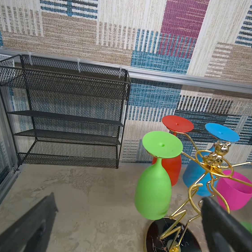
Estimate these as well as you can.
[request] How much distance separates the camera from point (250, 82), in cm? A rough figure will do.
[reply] 59 cm
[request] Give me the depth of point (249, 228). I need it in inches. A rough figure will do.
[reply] 20 in
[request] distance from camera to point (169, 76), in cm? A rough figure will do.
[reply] 50 cm
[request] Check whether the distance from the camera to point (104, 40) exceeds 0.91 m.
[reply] Nope
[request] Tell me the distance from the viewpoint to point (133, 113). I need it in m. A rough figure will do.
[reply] 0.61 m
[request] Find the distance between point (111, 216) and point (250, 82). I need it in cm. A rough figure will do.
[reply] 71 cm
